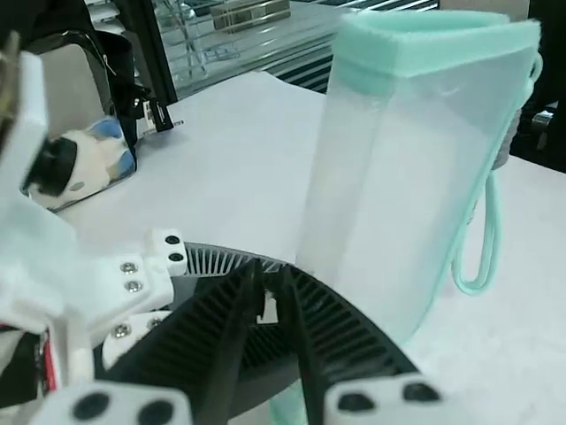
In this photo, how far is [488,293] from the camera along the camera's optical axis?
1.012 feet

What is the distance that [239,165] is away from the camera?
0.471 m

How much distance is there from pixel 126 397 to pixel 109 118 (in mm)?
416

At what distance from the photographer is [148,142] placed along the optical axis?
52.6 cm

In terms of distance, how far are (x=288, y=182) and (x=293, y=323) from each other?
0.331 m

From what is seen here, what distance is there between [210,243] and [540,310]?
0.275m

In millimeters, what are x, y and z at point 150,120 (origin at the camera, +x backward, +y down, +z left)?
(-493, -113, 172)

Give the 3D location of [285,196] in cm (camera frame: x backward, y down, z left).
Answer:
(-42.1, -1.8, 0.6)

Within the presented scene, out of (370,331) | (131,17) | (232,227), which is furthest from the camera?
(131,17)

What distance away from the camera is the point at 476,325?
0.288 metres

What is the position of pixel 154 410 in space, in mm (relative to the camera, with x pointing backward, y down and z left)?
(-71, 35, 24)

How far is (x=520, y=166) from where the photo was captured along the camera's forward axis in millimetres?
423

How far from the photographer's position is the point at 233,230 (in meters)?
0.385

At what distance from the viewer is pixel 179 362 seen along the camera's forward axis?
8.7 cm

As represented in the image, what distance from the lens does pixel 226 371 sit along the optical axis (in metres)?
0.094

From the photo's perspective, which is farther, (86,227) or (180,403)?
(86,227)

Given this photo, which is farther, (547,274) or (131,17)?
(131,17)

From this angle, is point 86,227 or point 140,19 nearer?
point 86,227

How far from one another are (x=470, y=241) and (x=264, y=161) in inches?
9.48

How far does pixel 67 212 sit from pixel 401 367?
0.426 metres

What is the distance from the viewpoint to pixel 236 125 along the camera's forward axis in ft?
1.791

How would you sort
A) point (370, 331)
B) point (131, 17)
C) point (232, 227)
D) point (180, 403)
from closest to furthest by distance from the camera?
point (180, 403) < point (370, 331) < point (232, 227) < point (131, 17)
